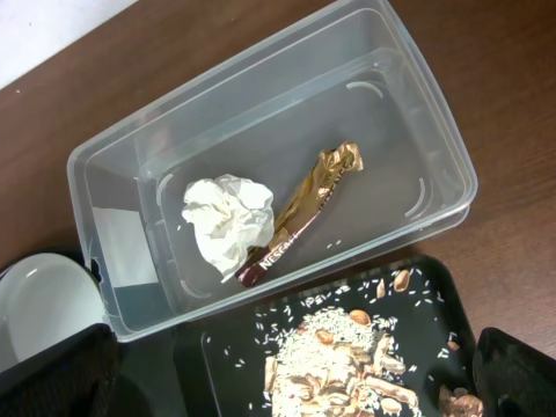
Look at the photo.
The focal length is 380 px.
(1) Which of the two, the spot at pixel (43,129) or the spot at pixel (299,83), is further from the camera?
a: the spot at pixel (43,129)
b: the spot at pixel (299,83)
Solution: a
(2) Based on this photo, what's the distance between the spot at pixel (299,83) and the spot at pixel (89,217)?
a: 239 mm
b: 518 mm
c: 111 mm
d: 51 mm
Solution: a
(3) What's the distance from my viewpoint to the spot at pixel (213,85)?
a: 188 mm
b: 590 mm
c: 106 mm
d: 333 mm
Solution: d
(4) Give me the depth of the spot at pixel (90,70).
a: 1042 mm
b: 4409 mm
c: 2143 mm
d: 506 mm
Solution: d
